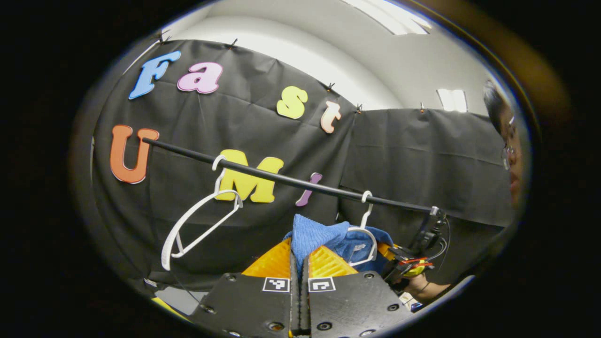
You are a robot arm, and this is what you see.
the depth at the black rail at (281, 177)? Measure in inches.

9.8 in.

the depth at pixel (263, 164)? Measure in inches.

26.9 in.

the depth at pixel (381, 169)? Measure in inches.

32.6 in.

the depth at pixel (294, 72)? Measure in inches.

26.6 in.

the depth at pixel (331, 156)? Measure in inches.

37.0 in.

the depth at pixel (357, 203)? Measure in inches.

34.6 in.

